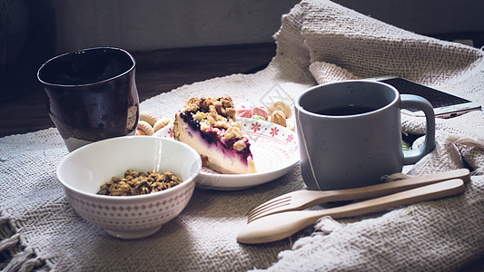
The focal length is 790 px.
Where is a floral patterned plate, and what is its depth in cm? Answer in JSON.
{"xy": [263, 150], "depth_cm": 75.4}
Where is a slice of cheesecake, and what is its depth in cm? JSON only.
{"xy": [215, 134], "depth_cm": 70.0}
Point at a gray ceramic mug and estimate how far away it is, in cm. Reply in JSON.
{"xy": [355, 132], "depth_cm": 61.8}
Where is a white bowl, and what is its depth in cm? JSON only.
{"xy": [115, 163], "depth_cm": 67.6}
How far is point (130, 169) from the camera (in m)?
0.679
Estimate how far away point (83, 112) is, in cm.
68.1
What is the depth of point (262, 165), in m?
0.730
